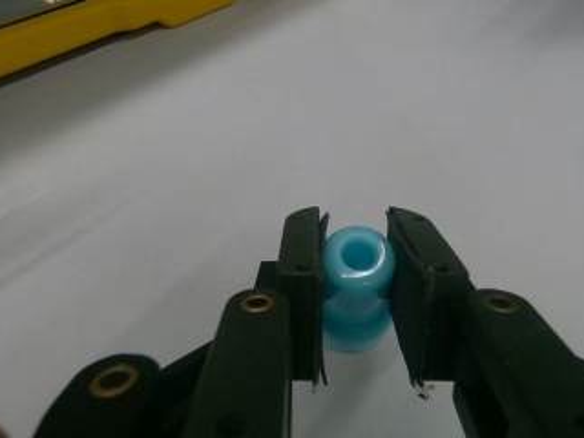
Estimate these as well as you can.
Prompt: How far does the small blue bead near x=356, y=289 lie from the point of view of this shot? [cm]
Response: 8.2 cm

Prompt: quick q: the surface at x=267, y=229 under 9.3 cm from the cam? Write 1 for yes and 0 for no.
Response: 0

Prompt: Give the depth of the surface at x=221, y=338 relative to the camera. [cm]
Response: 6.2 cm

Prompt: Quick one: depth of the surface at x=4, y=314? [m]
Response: 0.140 m

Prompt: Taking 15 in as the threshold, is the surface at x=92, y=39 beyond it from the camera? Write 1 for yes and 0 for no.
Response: 0

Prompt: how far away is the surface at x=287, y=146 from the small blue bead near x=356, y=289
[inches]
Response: 4.7 in

